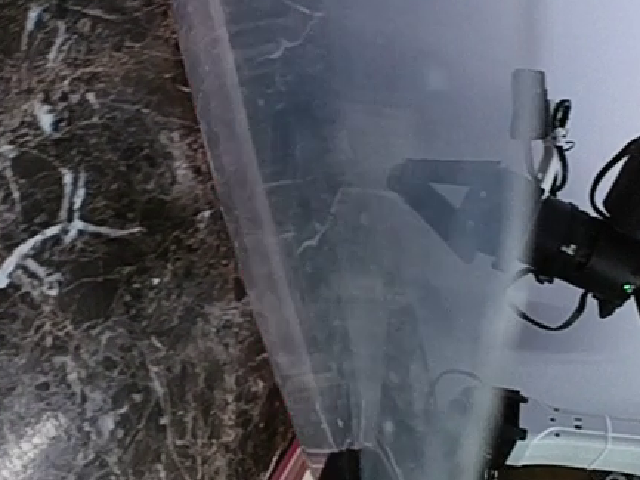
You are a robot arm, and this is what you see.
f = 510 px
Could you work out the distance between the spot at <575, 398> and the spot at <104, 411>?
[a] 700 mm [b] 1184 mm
a
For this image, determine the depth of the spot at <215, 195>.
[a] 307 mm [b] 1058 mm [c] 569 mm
a
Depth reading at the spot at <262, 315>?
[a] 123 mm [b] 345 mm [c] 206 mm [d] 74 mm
b
